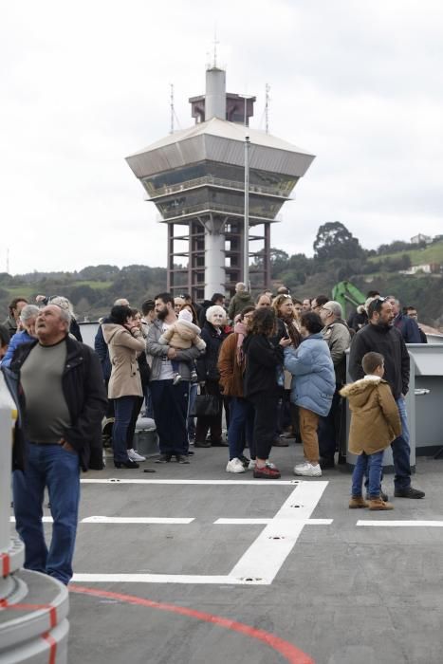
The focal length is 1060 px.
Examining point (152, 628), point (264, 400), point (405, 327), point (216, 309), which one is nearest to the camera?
point (152, 628)

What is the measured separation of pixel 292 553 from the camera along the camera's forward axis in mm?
7711

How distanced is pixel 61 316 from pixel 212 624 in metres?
2.04

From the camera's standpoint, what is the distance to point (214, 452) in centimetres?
1401

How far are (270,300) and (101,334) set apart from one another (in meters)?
2.21

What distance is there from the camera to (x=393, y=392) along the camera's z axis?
33.7 feet

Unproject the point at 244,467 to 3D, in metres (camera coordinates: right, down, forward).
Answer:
(0.26, 1.57, 12.27)

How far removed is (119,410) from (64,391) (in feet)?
20.1

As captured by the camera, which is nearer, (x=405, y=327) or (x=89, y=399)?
(x=89, y=399)

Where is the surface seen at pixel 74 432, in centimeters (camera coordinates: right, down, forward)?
(-88, 60, 630)

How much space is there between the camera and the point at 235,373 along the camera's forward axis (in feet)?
40.3

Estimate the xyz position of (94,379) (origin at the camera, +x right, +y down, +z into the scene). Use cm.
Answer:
(-78, 29, 645)

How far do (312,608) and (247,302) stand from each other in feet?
31.9

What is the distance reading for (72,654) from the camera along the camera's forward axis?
5363 millimetres

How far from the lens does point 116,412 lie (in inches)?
491

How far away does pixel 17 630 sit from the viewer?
4.02 metres

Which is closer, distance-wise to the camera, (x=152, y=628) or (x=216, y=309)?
(x=152, y=628)

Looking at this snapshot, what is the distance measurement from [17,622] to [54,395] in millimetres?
2443

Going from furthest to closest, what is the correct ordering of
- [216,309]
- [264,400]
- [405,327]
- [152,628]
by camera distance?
[405,327]
[216,309]
[264,400]
[152,628]

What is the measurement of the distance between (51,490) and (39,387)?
633 millimetres

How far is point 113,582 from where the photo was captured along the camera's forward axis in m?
6.87

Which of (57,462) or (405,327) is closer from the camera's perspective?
(57,462)

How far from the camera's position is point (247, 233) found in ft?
156
